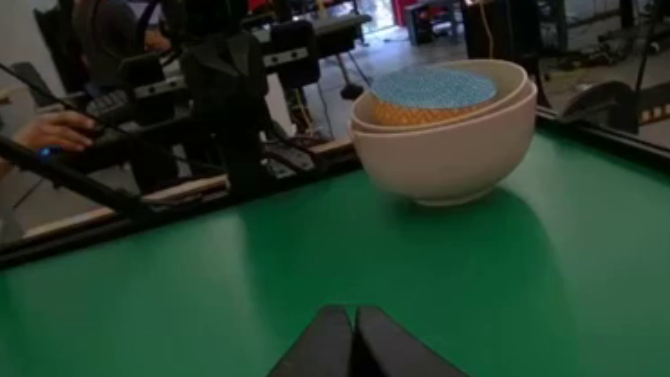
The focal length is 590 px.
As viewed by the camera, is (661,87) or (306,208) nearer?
(306,208)

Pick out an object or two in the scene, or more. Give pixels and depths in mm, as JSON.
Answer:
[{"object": "bright light blue speckled bowl", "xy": [437, 89], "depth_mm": 566}]

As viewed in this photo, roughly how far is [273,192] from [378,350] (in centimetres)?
66.4

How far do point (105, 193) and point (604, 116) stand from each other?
596mm

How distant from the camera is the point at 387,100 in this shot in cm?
56.0

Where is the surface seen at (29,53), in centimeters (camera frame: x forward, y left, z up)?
(367.7, 196.2, 87.0)

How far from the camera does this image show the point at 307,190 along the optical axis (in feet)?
2.375

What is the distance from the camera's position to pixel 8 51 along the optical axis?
363.5 centimetres

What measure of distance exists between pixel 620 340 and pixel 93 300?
1.505 feet

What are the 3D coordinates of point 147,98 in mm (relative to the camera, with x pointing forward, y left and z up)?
(557, 181, 86)

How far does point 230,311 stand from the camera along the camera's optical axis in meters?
0.480

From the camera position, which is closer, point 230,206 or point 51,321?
point 51,321

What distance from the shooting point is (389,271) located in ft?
1.593

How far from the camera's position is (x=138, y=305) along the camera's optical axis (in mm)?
524

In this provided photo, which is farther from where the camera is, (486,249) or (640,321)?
(486,249)

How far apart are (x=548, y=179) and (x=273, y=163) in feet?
1.131

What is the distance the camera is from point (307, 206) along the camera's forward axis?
0.669 m

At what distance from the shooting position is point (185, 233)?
677 mm
